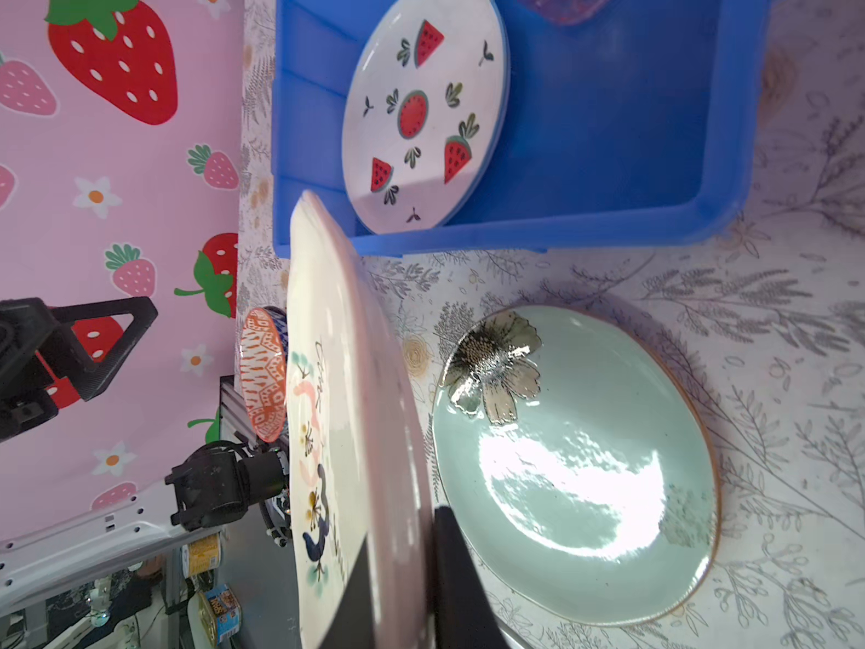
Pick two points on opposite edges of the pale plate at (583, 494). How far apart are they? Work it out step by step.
True size: about 18.9 cm
Edges: (496, 574), (664, 369)
Size in the image = sqrt((664 - 496)^2 + (574 - 369)^2) = 265 px
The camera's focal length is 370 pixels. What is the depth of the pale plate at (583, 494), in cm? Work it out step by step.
Depth = focal length * true size / size in the image = 370 * 18.9 / 265 = 26.4 cm
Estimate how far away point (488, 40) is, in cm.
28.1
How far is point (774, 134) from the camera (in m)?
0.18
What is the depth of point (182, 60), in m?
0.66
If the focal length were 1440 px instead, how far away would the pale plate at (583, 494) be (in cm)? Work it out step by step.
Depth = focal length * true size / size in the image = 1440 * 18.9 / 265 = 102.7 cm
